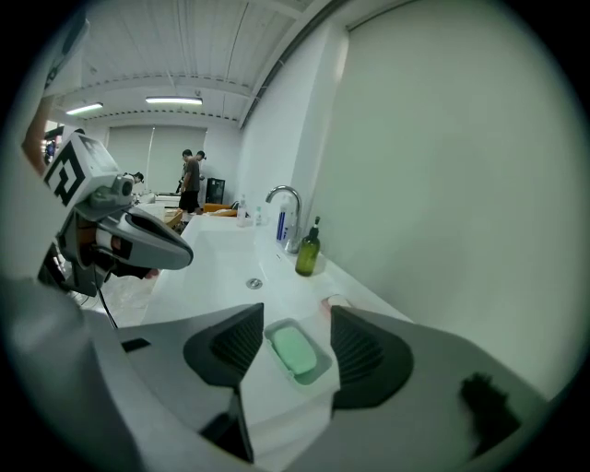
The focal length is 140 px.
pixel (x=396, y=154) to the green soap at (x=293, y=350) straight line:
66.4 centimeters.
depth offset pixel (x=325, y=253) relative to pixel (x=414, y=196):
36.7 centimeters.
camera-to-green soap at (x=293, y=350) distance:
19.7 centimeters.
